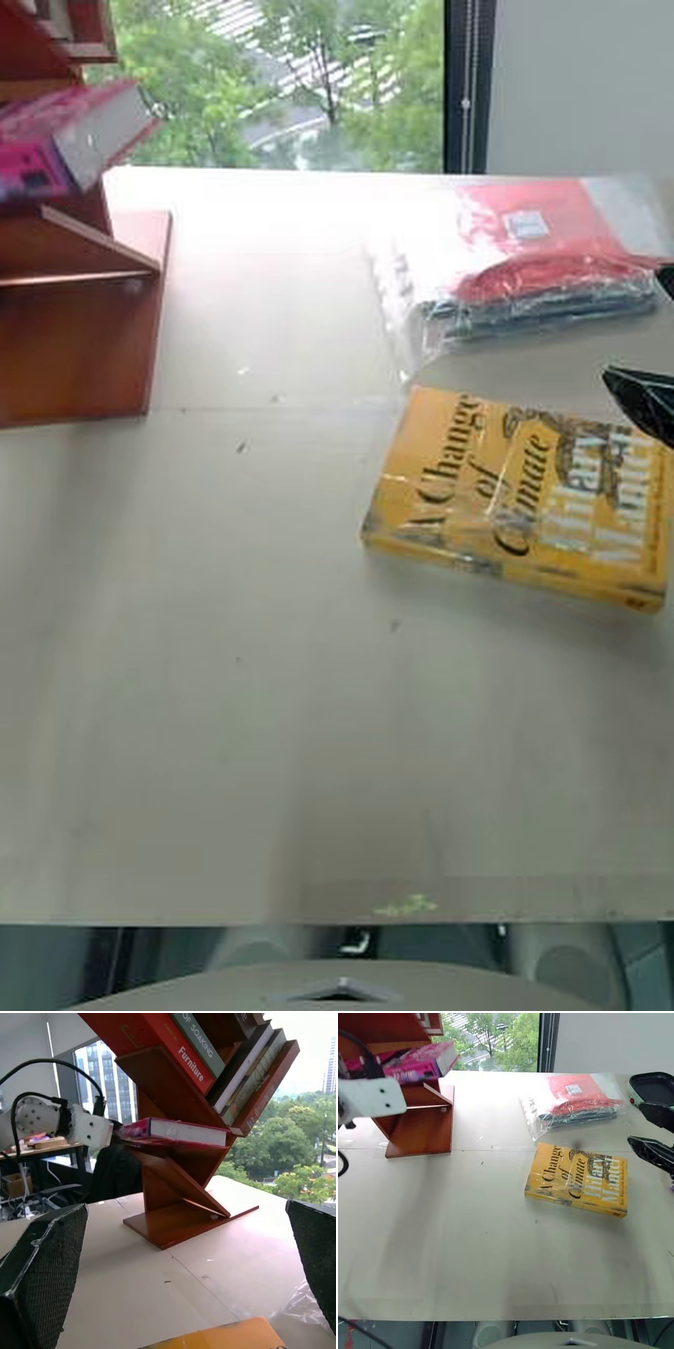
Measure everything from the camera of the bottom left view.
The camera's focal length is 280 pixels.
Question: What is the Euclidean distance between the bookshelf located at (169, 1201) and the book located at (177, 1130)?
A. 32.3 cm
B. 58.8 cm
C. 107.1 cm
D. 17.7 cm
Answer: A

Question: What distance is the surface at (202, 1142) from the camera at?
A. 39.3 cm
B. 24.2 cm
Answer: A

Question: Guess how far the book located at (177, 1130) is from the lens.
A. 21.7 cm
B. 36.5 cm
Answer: B

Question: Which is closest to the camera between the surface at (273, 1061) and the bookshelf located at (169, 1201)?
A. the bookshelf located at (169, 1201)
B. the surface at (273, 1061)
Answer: B

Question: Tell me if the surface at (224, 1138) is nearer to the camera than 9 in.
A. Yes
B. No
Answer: B

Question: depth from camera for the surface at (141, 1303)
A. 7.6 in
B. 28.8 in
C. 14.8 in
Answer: C

